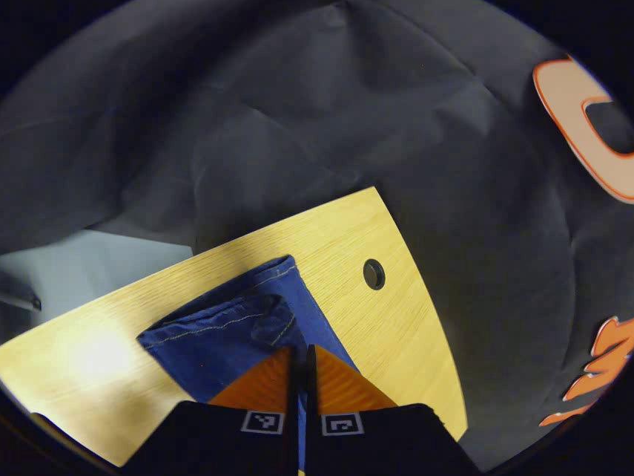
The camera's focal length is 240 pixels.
**Question:** Estimate depth: the surface at x=271, y=305.
**Answer:** 259 millimeters

**Question:** What's the depth to the surface at x=370, y=195?
**Answer:** 500 millimeters

**Question:** what's the real distance the blue jeans at x=236, y=324 to the surface at x=363, y=310
**Answer:** 221 millimeters

**Question:** The surface at x=332, y=209 — depth?
**Answer:** 403 millimeters

**Question:** How far does the surface at x=363, y=310 lie from the point of view of this shot?
**Answer:** 371 millimeters

**Question:** When you look at this picture and think about how far things are from the camera, which would you say is nearer, the surface at x=245, y=90 or the blue jeans at x=236, y=324?
**Answer:** The blue jeans at x=236, y=324

